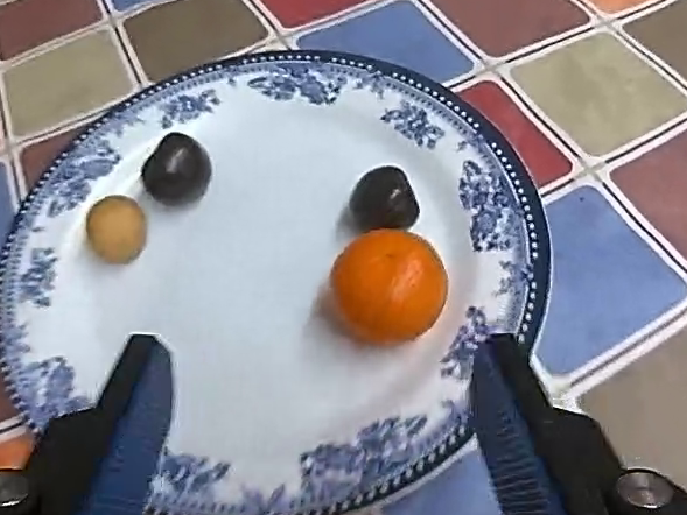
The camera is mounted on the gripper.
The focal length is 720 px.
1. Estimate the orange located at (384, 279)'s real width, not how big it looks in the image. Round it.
0.04 metres
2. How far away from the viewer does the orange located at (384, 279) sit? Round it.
0.23 metres
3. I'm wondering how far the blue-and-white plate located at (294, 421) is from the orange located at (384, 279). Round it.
0.06 metres
